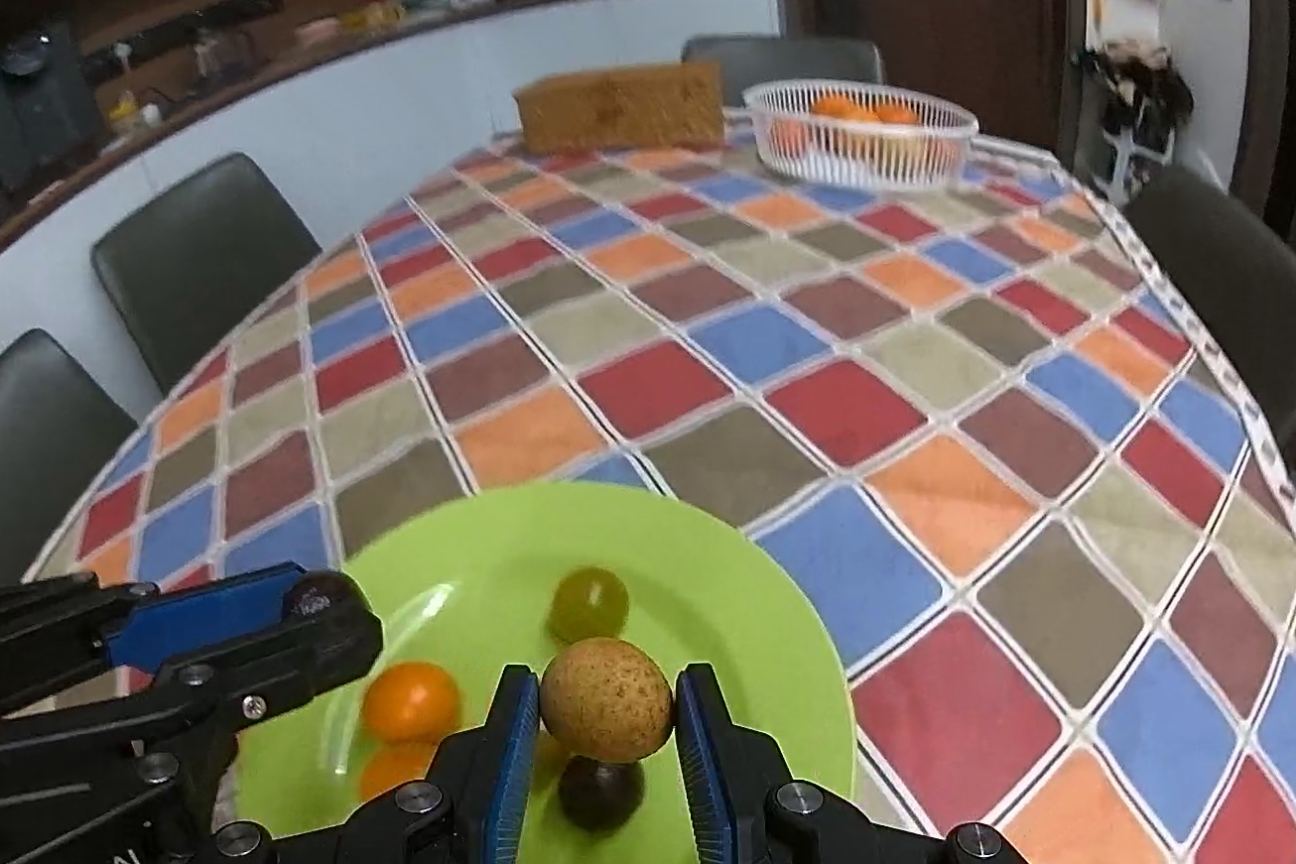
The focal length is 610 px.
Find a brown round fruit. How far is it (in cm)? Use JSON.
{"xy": [605, 694], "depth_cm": 11.2}
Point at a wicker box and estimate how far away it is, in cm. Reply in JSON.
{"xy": [672, 104], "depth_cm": 59.7}
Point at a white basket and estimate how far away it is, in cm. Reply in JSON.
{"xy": [842, 153], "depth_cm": 49.7}
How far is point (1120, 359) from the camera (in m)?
0.293
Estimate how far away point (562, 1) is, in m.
1.247
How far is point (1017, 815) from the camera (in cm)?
15.4
